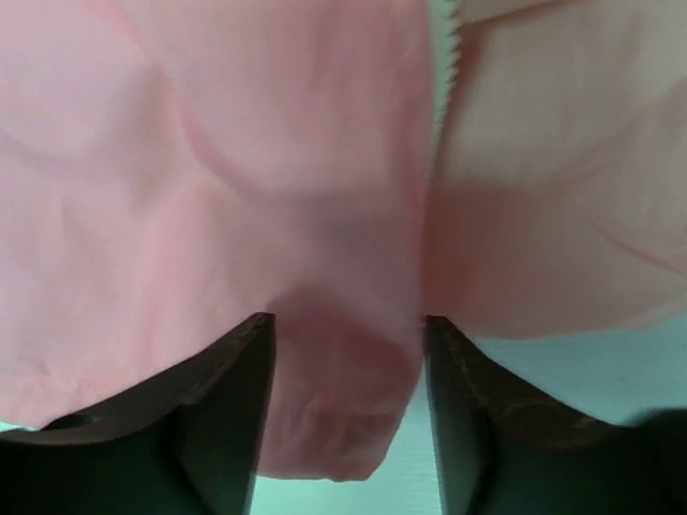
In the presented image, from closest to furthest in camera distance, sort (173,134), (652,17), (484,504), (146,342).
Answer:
(484,504)
(652,17)
(173,134)
(146,342)

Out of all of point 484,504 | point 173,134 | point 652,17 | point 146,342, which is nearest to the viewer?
point 484,504

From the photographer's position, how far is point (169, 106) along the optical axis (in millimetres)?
149

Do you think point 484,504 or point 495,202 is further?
point 495,202

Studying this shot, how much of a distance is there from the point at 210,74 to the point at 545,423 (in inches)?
4.43

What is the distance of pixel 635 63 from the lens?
129 millimetres

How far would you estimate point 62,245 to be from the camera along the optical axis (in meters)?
0.181

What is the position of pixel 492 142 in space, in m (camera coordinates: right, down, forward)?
(0.042, -0.032, 0.148)

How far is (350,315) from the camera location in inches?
5.98

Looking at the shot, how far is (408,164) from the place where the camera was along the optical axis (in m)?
0.137

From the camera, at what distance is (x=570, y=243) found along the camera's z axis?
0.514 feet

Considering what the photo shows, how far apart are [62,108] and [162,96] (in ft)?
0.113

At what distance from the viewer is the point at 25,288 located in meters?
0.192

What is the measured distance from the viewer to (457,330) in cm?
12.6

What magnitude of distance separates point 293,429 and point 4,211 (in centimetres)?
12.2

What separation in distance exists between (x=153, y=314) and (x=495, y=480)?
0.433 ft

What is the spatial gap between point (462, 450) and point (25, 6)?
0.526ft

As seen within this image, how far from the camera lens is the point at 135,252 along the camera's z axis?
0.172 metres

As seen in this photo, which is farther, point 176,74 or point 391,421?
point 391,421

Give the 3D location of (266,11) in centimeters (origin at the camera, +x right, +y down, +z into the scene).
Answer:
(-1.8, -5.7, 12.5)

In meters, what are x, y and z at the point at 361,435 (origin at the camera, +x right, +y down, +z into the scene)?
(0.006, 0.055, 0.163)

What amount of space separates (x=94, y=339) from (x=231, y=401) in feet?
0.332

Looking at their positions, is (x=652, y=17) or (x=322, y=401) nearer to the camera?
(x=652, y=17)
